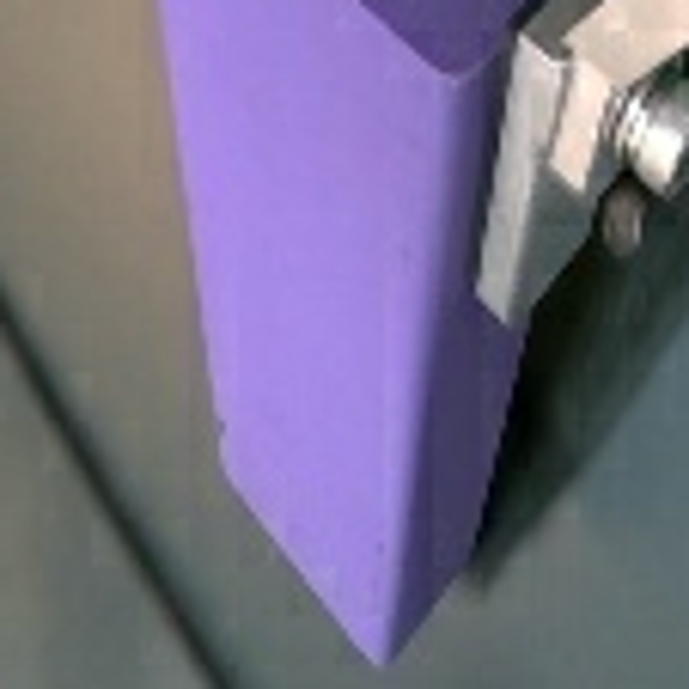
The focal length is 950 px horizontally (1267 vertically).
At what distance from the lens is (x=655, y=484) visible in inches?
9.98

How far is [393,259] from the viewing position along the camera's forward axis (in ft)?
0.460

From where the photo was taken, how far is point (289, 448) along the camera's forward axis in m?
0.213

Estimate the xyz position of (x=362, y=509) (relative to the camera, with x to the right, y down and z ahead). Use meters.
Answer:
(0.004, 0.026, 0.201)

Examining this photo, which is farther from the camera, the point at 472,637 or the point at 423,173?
the point at 472,637

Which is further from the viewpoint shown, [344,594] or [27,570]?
[27,570]

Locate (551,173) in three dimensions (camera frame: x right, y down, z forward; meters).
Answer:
(0.026, -0.016, 0.118)

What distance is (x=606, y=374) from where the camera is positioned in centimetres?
25.0

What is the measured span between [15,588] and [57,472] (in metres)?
0.036

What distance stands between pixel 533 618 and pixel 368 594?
76mm

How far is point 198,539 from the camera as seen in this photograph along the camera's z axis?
1.150 ft

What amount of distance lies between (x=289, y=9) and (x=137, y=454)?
0.259m

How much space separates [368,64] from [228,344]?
0.096 m

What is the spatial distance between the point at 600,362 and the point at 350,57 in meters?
0.151

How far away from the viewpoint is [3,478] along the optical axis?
1.208ft

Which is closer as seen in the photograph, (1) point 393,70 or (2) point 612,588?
(1) point 393,70

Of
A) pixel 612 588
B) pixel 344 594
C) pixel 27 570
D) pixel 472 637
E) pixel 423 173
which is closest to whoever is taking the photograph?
pixel 423 173

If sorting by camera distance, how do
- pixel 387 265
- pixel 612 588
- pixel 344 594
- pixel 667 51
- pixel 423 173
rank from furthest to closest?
pixel 612 588
pixel 344 594
pixel 387 265
pixel 423 173
pixel 667 51

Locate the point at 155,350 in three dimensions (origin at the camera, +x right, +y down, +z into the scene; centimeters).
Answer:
(-7.0, 0.1, 34.9)

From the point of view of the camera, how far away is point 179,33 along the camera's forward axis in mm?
144

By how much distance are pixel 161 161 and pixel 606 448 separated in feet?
0.558

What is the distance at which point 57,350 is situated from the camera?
380 millimetres

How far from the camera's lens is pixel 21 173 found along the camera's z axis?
378 millimetres
